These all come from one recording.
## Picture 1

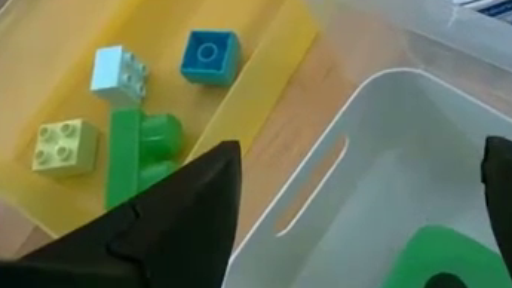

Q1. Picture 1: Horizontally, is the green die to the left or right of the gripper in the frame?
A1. right

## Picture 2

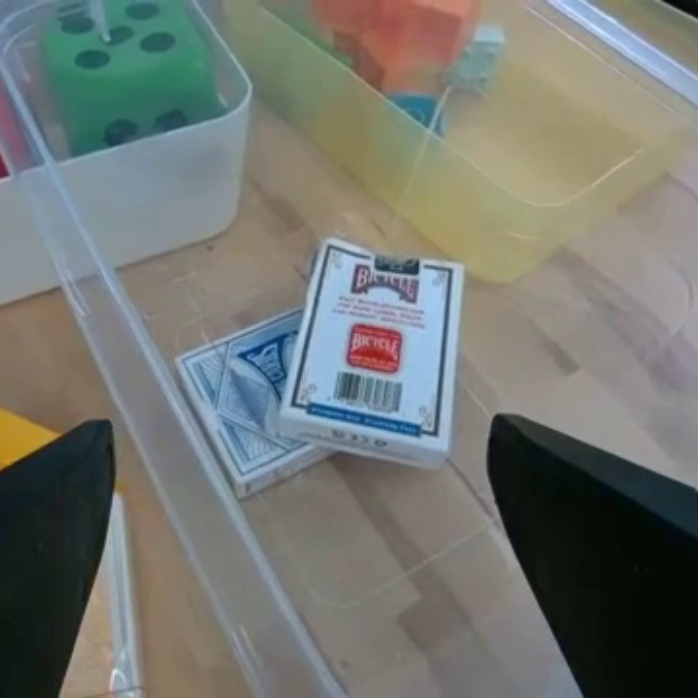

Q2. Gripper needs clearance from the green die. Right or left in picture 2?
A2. right

